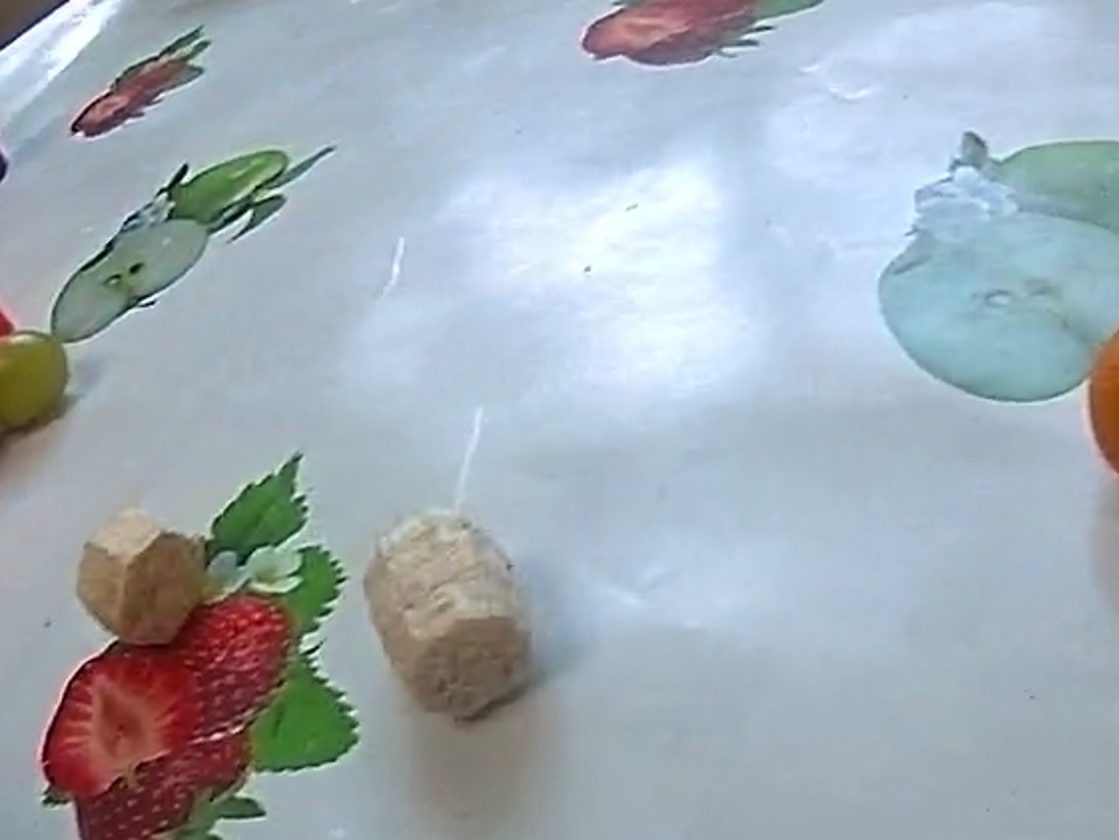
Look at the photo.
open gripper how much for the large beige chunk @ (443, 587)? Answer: 2.3 cm.
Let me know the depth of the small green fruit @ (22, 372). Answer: 28.8 cm.
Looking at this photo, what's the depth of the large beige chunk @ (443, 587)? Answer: 18.5 cm.
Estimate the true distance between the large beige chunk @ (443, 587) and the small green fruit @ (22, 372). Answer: 18.5 cm.
